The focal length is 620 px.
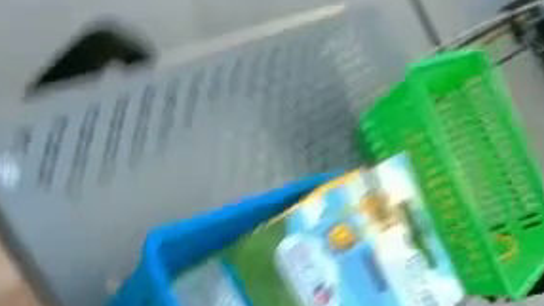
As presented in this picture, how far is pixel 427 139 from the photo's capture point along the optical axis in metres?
0.356

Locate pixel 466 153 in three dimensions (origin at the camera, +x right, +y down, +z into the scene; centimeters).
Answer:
(13.7, 0.0, 42.3)

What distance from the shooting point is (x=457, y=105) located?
0.428 metres

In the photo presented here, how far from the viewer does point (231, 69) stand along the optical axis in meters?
0.321

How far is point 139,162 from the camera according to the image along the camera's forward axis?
0.864 ft

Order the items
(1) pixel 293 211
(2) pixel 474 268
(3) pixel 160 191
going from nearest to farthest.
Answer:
(1) pixel 293 211 → (3) pixel 160 191 → (2) pixel 474 268

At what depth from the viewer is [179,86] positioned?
29.3 centimetres

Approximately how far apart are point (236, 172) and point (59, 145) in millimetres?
84

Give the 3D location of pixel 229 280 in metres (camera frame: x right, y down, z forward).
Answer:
(-0.015, 0.047, 0.226)

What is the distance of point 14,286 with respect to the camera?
1.141 feet

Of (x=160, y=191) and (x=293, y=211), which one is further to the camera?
(x=160, y=191)

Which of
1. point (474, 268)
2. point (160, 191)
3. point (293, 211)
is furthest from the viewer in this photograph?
point (474, 268)

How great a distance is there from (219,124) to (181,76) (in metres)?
0.027

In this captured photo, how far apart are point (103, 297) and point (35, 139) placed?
6.2 centimetres

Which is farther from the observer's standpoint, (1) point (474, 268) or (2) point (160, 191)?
(1) point (474, 268)

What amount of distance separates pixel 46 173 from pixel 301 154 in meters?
0.140

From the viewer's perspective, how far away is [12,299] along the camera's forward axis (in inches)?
13.55

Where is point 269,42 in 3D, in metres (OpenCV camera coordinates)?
(0.000, -0.059, 0.351)

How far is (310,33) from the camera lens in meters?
0.381

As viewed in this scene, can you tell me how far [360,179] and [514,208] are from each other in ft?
0.709

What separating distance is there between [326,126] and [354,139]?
0.026 m

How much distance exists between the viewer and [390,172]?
248 millimetres
